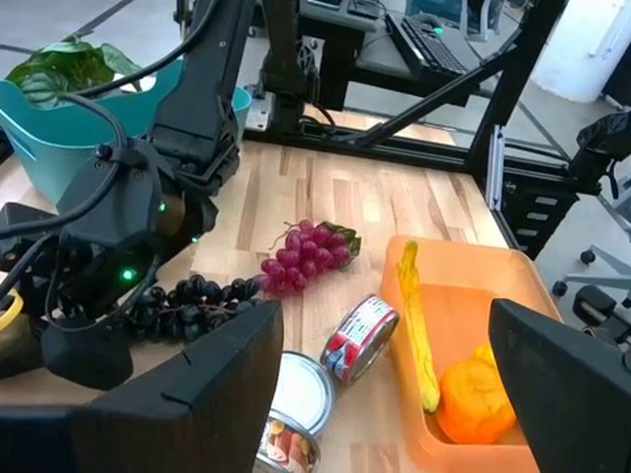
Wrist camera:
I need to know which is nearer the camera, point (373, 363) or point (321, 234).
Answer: Point (373, 363).
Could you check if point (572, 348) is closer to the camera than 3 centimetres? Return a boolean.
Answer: False
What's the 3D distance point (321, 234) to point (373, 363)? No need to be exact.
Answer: Approximately 16 centimetres.
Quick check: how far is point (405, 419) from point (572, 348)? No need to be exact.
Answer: Approximately 37 centimetres.
